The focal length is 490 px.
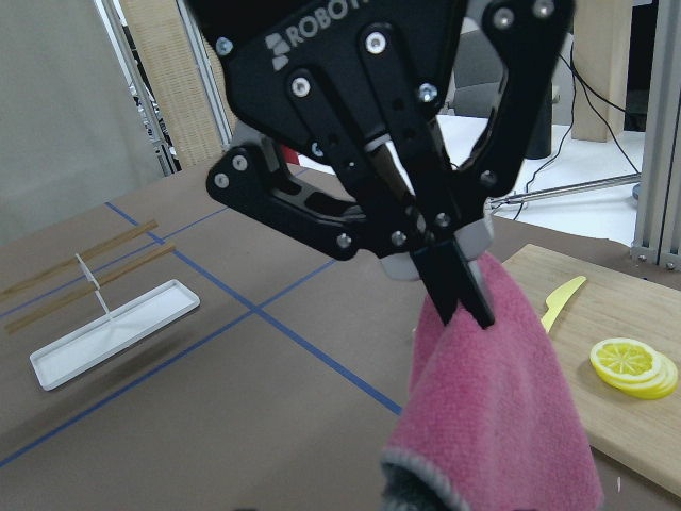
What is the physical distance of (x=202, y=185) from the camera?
1270 mm

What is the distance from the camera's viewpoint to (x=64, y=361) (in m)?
0.714

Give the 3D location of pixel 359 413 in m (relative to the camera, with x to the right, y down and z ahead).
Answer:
(0.018, 0.169, 0.521)

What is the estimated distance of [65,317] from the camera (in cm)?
83.0

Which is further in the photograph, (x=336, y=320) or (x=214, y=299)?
(x=214, y=299)

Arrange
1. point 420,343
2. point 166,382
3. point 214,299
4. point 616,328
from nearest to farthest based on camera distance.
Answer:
point 420,343, point 616,328, point 166,382, point 214,299

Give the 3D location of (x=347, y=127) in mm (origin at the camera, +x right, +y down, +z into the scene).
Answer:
(2, -43, 166)

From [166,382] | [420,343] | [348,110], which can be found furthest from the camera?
[166,382]

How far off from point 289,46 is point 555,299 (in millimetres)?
513

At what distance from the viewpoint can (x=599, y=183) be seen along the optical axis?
102.2cm

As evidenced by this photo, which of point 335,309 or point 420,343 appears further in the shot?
point 335,309

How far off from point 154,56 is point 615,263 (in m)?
1.394

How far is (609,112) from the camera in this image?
1208 millimetres

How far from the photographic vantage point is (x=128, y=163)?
194.8 centimetres

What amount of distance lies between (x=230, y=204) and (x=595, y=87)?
1.285 metres

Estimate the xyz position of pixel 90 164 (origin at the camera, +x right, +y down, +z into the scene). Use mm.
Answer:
(-952, -340, 1867)

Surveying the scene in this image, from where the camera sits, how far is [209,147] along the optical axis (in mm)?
1639

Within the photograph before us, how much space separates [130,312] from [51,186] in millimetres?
1293

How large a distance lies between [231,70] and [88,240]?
1088 millimetres

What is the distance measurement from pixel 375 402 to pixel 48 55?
5.805ft

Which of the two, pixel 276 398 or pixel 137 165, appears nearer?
pixel 276 398

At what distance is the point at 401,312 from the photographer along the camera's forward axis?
2.147 feet

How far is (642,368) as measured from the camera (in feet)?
1.485
